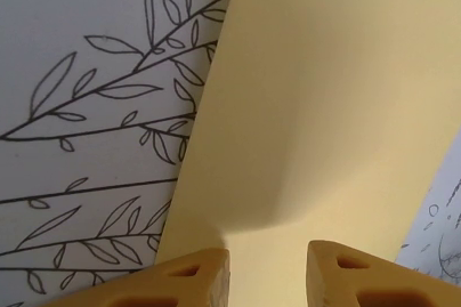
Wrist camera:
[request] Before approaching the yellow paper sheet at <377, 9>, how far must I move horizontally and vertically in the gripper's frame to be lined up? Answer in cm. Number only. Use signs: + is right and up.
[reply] [2.1, 5.0]
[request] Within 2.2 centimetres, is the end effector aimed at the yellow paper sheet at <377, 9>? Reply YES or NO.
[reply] NO
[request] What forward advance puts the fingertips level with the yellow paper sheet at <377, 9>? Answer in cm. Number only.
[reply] 1.4
